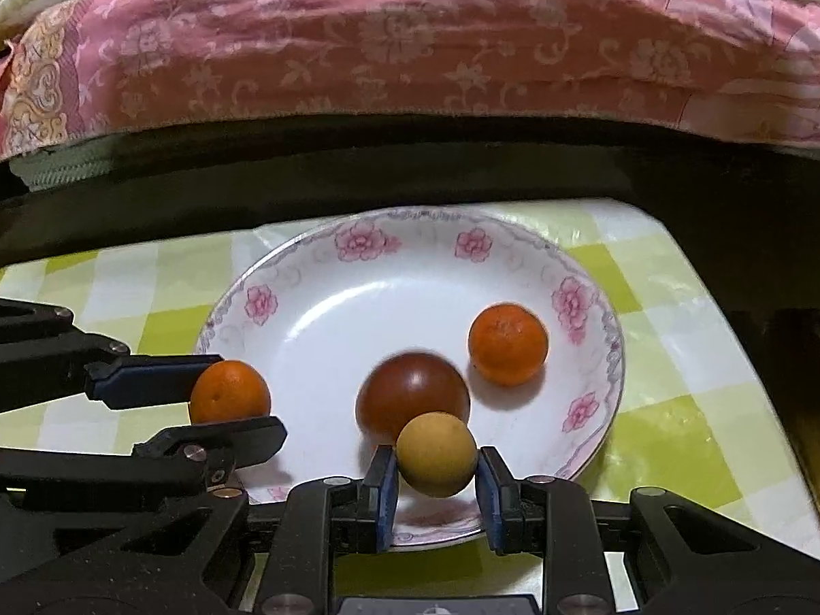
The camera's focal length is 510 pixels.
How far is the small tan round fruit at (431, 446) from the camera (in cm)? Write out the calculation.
Physical size ≈ 2.5 cm
Edges: (417, 416), (456, 495)
Size in pixels = √((456 − 417)² + (495 − 416)²) = 88 px
Depth = focal length × physical size ÷ size in pixels = 510 × 2.5 ÷ 88 = 14.5 cm
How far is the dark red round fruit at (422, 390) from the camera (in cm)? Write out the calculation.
Physical size ≈ 4.1 cm
Edges: (355, 411), (463, 378)
Size in pixels = √((463 − 355)² + (411 − 378)²) = 113 px
Depth = focal length × physical size ÷ size in pixels = 510 × 4.1 ÷ 113 = 18.5 cm
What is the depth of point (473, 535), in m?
0.138
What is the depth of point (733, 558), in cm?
5.9
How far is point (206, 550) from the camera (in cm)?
6.6
